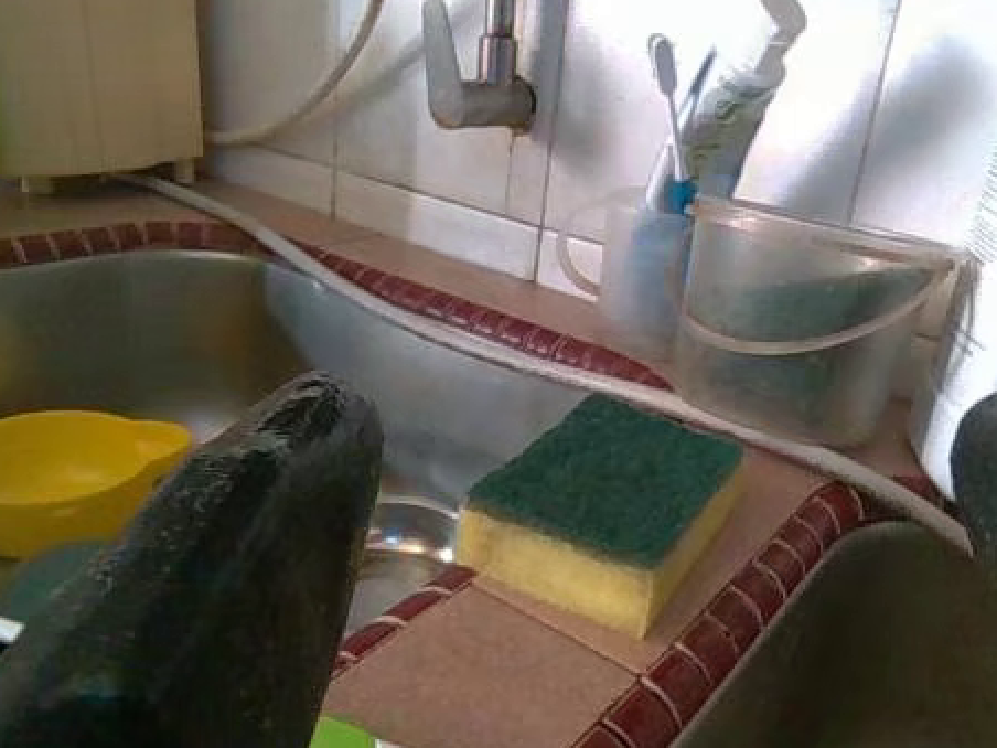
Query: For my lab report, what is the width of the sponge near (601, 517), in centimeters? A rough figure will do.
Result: 7
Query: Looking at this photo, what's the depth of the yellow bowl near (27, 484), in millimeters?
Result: 481
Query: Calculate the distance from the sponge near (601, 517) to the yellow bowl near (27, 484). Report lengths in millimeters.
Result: 374
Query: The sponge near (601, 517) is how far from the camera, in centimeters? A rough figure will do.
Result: 27
